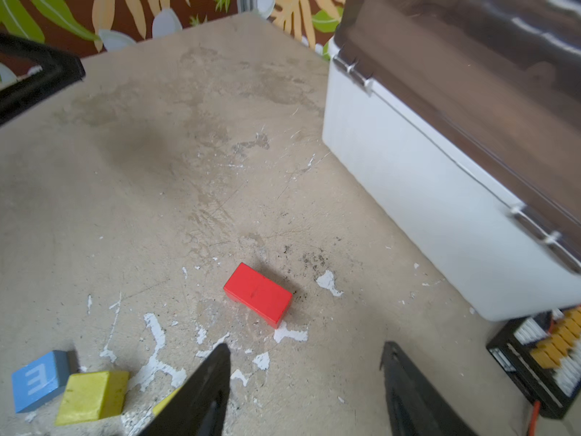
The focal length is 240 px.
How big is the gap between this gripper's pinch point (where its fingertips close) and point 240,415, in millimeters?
167

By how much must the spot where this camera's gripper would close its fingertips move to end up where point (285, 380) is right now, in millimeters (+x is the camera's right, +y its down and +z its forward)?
(-9, 89, 131)

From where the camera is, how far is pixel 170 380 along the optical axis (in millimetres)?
225

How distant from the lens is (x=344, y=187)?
0.341m

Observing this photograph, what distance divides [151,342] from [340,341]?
0.180 meters

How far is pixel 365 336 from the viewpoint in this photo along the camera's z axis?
0.246 meters

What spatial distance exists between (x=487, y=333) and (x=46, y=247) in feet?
1.582

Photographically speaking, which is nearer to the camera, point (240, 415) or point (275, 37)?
point (240, 415)

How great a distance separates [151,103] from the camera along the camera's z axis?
41.0 cm

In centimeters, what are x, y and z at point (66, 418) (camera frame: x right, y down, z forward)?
(-16.0, 13.5, 18.7)

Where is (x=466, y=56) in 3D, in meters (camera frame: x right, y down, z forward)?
(0.128, -0.110, 0.169)

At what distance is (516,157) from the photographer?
16.5cm

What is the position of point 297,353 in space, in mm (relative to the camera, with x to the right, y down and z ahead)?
(7, 122, 237)

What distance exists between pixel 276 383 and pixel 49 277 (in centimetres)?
25.1

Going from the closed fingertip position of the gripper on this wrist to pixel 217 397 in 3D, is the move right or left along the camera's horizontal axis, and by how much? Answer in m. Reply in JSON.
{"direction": "left", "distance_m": 0.029}

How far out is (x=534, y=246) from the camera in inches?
6.77

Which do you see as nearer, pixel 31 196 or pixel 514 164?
pixel 514 164

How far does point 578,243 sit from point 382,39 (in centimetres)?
21.3

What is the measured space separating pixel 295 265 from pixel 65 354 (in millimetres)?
220

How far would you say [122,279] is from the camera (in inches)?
10.53

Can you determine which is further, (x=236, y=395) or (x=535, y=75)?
(x=236, y=395)

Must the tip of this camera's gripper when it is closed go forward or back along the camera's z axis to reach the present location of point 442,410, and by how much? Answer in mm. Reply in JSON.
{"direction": "back", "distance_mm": 35}

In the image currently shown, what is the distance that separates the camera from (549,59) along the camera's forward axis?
132 millimetres

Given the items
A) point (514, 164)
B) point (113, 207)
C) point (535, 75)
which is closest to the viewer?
point (535, 75)

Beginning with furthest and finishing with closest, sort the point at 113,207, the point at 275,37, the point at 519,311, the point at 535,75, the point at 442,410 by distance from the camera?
the point at 275,37 > the point at 113,207 > the point at 519,311 > the point at 535,75 > the point at 442,410

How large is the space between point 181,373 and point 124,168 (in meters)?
0.256

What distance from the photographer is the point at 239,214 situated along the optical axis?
0.312m
